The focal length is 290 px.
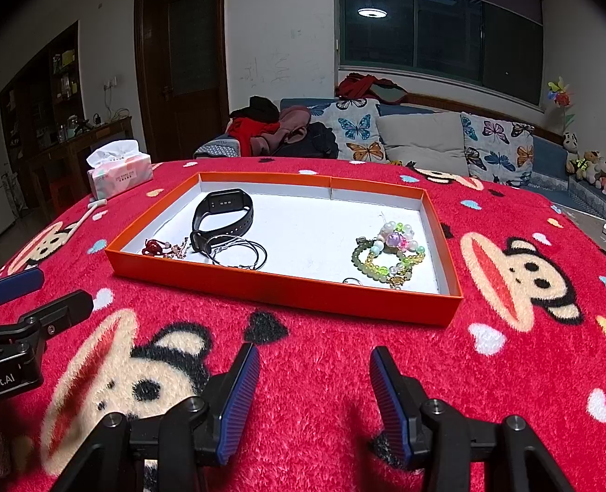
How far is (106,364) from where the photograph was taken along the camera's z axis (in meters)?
0.151

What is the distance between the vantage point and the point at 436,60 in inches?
79.44

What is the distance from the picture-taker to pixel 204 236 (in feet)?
0.830

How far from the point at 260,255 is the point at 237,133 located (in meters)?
1.340

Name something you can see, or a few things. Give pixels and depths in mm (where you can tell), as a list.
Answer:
- black watch band [222,219]
- sofa [550,158]
- orange tray [293,296]: 192 mm

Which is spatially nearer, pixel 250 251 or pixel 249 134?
pixel 250 251

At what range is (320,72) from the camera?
175.7 cm

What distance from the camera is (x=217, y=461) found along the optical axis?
5.5 cm

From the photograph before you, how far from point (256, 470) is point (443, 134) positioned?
1904mm

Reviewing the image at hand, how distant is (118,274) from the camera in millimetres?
231

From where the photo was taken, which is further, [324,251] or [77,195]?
[77,195]

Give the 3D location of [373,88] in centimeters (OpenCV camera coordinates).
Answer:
(47.1, -110.0, 170.0)

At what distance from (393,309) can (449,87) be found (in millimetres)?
2610

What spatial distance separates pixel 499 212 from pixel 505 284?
0.171 metres

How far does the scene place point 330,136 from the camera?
1522 mm

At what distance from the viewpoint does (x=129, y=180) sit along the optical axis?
44.5cm

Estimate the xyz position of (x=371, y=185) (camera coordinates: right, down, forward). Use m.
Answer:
(0.081, -0.073, 0.330)

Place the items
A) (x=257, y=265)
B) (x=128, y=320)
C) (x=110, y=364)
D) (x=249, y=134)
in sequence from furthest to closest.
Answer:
(x=249, y=134)
(x=257, y=265)
(x=128, y=320)
(x=110, y=364)
